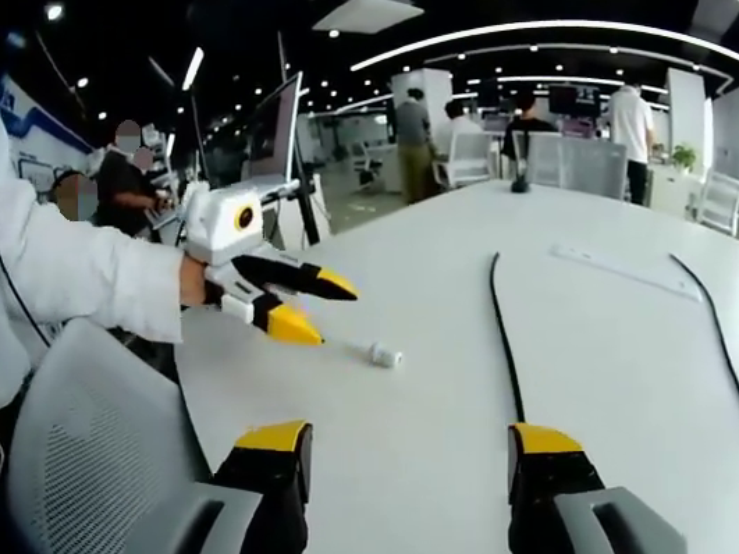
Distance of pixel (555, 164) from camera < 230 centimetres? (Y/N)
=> Y
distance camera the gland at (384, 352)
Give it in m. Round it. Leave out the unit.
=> 0.30
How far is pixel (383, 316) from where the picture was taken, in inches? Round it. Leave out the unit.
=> 15
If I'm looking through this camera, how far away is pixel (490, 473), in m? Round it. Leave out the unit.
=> 0.17
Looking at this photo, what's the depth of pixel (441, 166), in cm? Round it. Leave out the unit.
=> 271
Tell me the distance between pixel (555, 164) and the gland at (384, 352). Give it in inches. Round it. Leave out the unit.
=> 45
